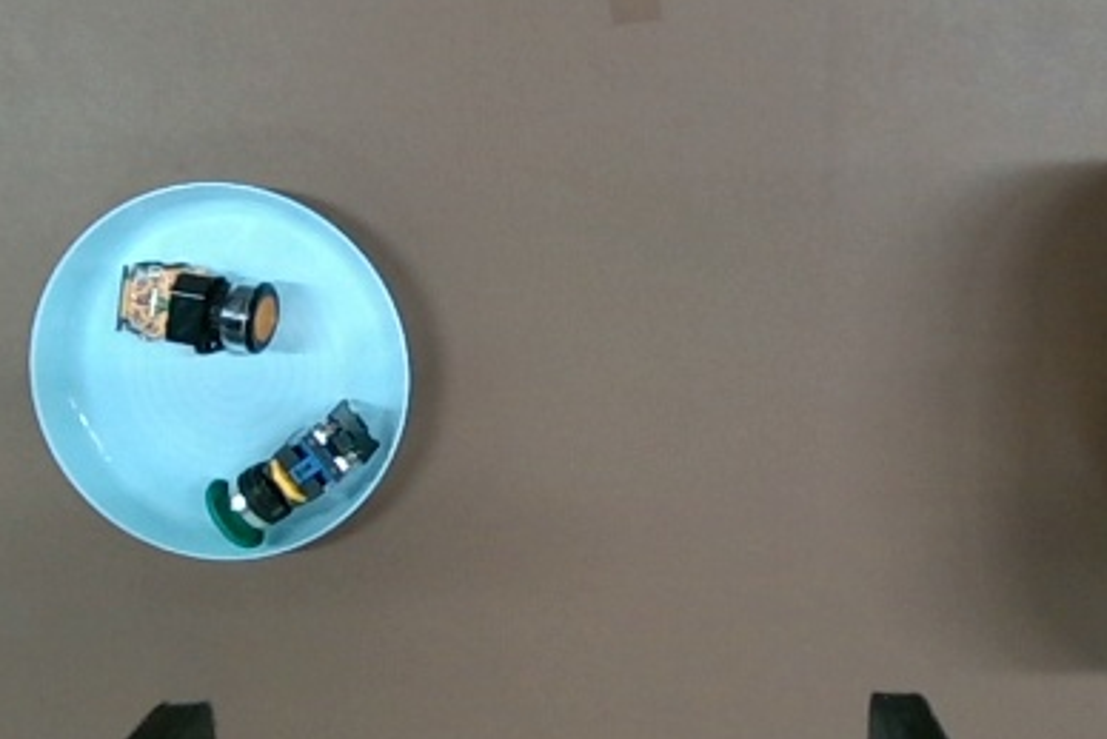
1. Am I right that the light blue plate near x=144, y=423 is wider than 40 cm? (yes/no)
No
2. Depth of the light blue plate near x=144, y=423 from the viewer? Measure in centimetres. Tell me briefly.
The light blue plate near x=144, y=423 has a depth from the camera of 55.2 cm.
